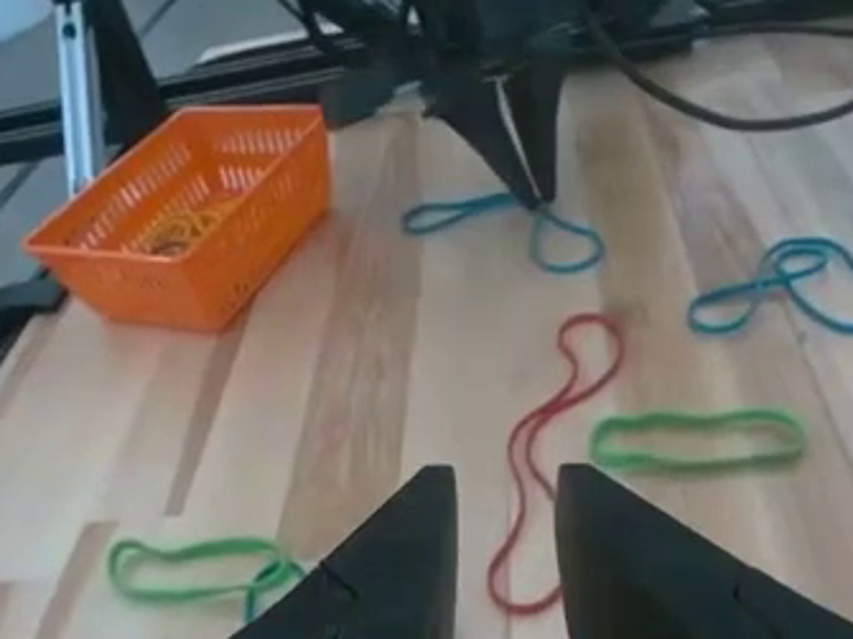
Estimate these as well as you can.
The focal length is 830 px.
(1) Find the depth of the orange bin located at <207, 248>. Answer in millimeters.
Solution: 397mm.
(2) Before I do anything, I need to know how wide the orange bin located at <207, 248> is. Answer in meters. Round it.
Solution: 0.16m.
